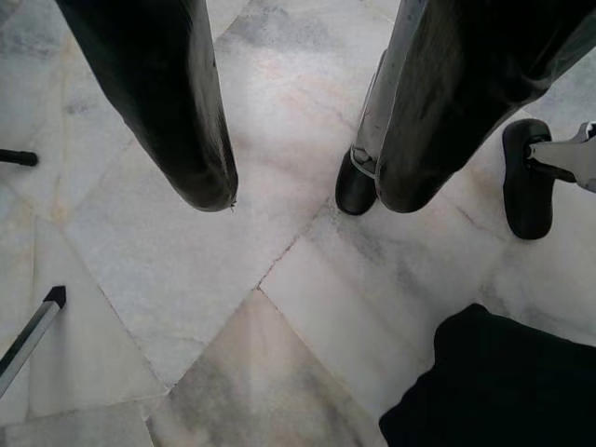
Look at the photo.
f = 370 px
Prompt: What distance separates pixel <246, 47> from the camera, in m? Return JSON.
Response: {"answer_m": 0.598}

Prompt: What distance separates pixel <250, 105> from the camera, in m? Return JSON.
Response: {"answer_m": 0.591}

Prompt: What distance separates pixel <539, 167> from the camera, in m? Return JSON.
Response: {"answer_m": 0.515}

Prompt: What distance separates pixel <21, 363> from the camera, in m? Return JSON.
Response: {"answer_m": 0.534}

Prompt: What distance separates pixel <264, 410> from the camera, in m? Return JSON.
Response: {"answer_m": 0.567}

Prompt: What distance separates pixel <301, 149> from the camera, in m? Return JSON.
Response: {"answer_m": 0.583}

